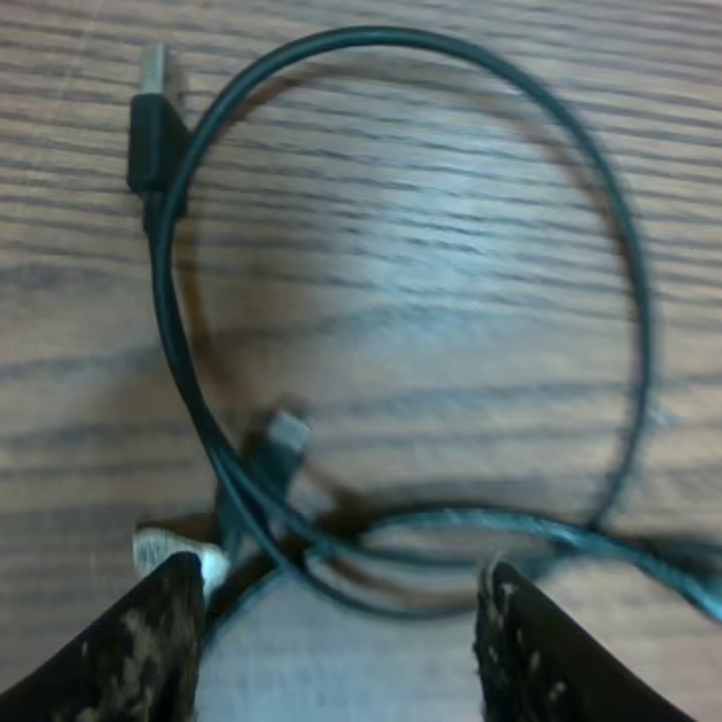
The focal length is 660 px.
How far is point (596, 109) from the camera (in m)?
0.144
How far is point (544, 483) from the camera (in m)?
0.151
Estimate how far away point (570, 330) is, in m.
0.148
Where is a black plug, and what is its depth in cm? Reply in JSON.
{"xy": [157, 129], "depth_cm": 13.0}
